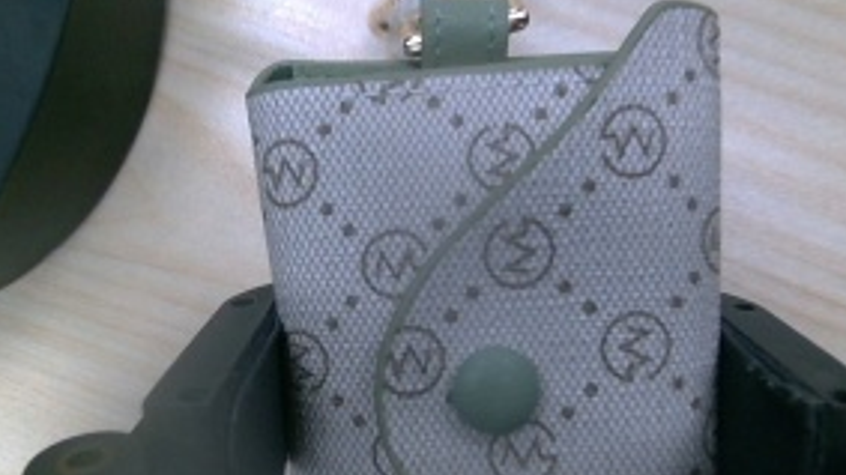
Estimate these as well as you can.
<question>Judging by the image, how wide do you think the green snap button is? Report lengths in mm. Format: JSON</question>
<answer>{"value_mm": 11}</answer>
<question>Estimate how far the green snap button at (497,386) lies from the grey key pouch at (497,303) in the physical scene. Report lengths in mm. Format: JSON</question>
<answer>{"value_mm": 10}</answer>
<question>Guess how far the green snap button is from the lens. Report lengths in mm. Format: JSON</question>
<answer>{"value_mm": 78}</answer>
